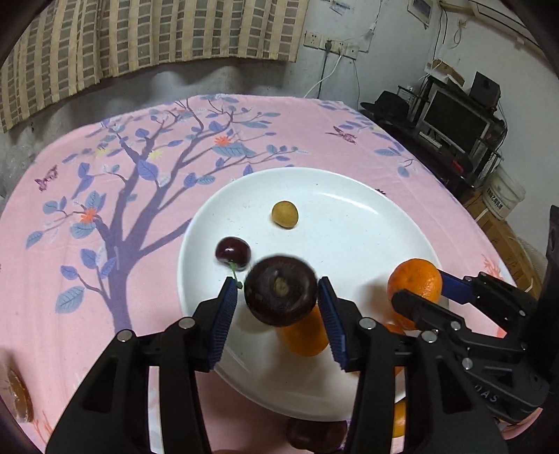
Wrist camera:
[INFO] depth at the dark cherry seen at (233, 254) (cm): 16.7
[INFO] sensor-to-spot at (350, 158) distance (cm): 35.5
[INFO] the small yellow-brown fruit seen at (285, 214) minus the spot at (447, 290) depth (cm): 8.7
